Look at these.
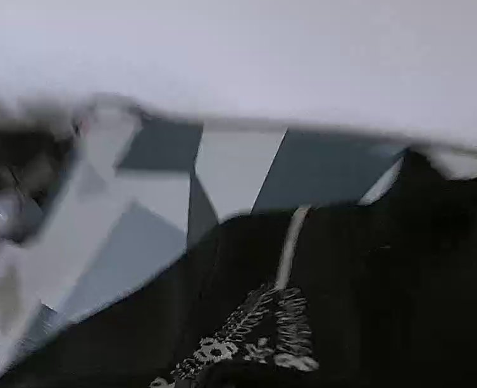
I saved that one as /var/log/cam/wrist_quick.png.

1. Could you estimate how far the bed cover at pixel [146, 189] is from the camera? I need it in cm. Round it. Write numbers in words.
thirty-nine centimetres
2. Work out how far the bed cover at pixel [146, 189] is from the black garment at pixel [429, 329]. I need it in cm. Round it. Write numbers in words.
thirty centimetres
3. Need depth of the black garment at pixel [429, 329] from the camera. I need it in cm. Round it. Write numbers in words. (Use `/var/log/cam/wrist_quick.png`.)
seventeen centimetres
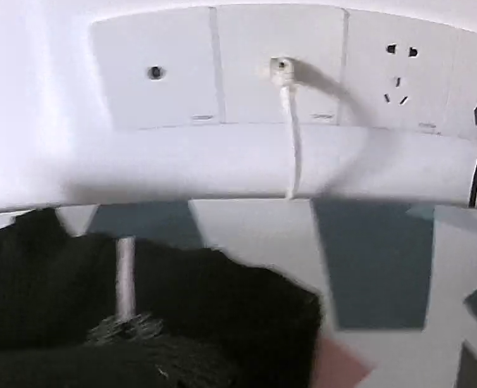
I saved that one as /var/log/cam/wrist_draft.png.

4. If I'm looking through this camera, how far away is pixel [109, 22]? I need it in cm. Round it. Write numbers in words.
twenty-three centimetres
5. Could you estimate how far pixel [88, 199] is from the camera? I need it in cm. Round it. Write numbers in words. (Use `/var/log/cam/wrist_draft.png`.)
thirty-three centimetres
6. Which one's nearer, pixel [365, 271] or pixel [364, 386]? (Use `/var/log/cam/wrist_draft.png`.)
pixel [364, 386]
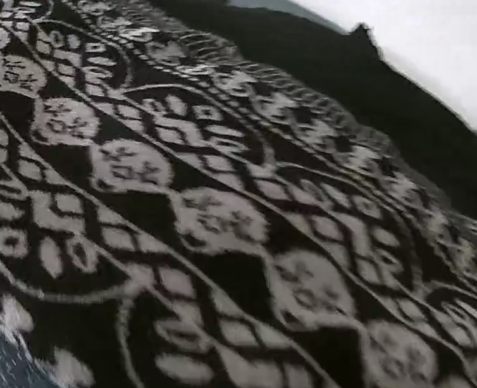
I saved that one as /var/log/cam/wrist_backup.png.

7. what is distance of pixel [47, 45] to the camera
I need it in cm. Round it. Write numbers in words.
eighteen centimetres
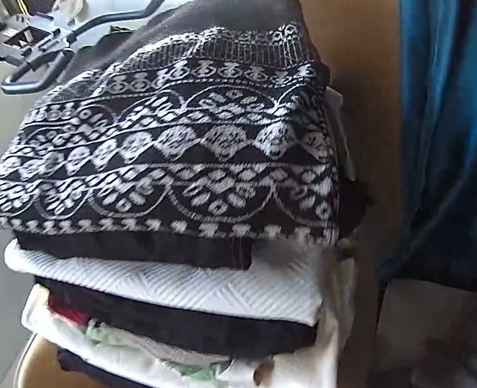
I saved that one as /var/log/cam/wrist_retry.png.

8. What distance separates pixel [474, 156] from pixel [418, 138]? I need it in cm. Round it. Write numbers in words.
ten centimetres
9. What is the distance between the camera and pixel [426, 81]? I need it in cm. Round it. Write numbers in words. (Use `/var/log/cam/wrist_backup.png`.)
thirty-eight centimetres
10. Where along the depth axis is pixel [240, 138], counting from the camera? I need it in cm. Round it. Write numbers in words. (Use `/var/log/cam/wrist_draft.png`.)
thirty centimetres
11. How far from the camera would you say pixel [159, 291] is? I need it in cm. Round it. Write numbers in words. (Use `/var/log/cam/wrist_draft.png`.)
twenty-two centimetres
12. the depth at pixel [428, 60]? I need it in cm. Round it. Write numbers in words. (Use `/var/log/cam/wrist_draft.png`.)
twenty-four centimetres
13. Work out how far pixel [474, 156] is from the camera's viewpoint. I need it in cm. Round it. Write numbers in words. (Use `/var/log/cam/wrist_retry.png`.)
thirty-two centimetres
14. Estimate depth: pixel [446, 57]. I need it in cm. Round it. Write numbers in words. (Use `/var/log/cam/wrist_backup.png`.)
thirty-five centimetres
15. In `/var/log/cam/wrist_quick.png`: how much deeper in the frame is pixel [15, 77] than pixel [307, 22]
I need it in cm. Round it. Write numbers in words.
twenty-one centimetres
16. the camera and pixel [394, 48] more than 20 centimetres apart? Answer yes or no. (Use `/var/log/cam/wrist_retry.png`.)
yes
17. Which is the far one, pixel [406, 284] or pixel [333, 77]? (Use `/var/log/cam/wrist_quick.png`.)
pixel [333, 77]
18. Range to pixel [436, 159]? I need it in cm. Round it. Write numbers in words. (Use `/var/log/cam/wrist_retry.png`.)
thirty-eight centimetres
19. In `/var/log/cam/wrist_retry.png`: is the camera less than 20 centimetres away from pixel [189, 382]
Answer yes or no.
no
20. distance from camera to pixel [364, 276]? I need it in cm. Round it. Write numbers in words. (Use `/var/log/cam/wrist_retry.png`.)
forty-four centimetres
